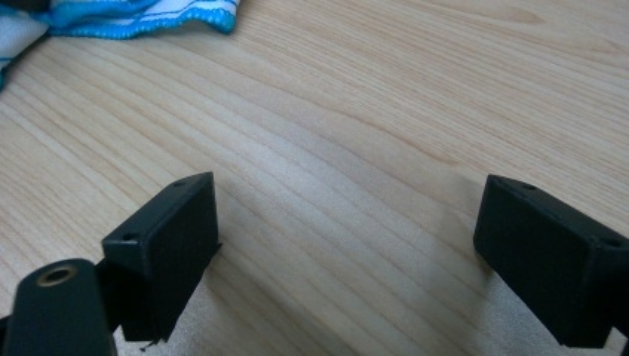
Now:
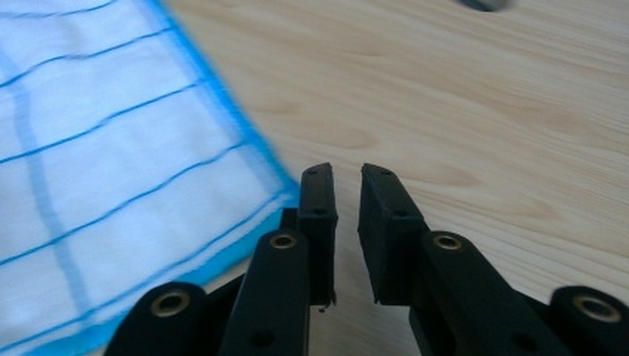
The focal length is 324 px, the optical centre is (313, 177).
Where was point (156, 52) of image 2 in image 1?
out of view
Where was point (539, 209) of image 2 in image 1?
[605, 46]
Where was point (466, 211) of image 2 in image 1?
[524, 41]
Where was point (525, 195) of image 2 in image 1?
[592, 34]
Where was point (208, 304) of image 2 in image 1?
on the gripper
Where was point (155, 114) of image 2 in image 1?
out of view
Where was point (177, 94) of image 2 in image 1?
out of view
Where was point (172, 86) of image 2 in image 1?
out of view
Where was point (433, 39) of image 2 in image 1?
out of view
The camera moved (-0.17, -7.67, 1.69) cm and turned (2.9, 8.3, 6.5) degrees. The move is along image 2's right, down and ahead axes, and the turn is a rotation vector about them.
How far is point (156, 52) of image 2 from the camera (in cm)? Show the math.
Match in image 1: out of view, so can't triangulate
Estimated depth ≈ 17.7 cm
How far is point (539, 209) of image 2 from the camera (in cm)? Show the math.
Match in image 1: (605, 46)
Lens distortion: small
Corrected for the turn = (605, 46) rotated by (-2.9, -8.3, -6.5) degrees = (512, 51)
Disparity in y = 51 − 209 = -158 px
Pixels from centre = 51 − 177 = -126 px
Depth = (focal length × move down − pixels from centre × move ahead) ÷ disparity = (324 × (-7.67) − (-126) × 1.69) ÷ (-158) = (-2485.08 − (-212.94)) ÷ (-158) = -2272.14 ÷ (-158) = 14.4 cm
